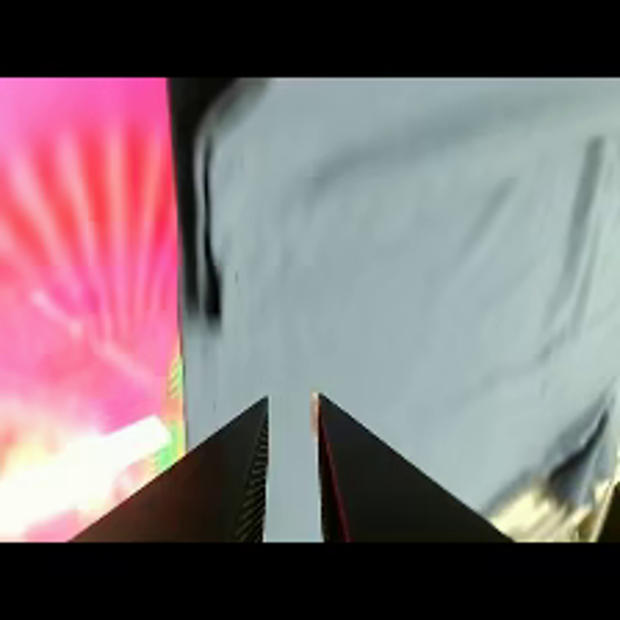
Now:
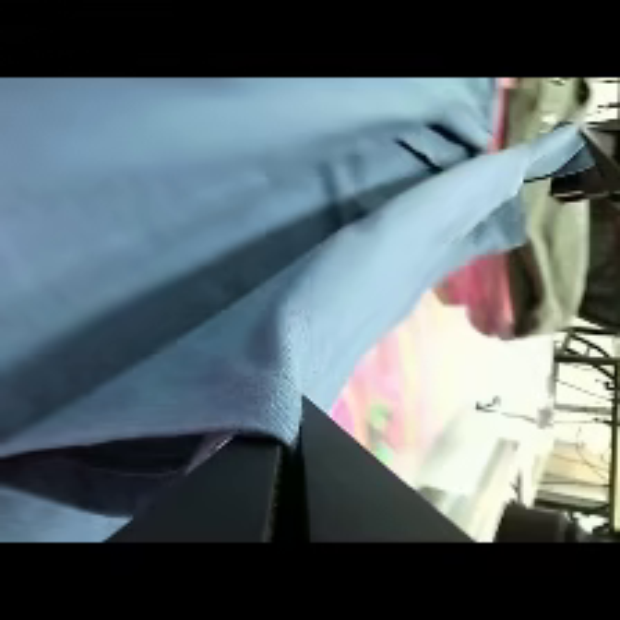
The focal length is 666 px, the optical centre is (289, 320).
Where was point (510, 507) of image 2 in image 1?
out of view
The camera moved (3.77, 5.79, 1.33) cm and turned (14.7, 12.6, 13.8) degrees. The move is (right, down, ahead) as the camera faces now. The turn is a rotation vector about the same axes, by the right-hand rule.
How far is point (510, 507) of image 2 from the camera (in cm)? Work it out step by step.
Same point in image 1: out of view, so can't triangulate
Depth by eye: about 80.3 cm
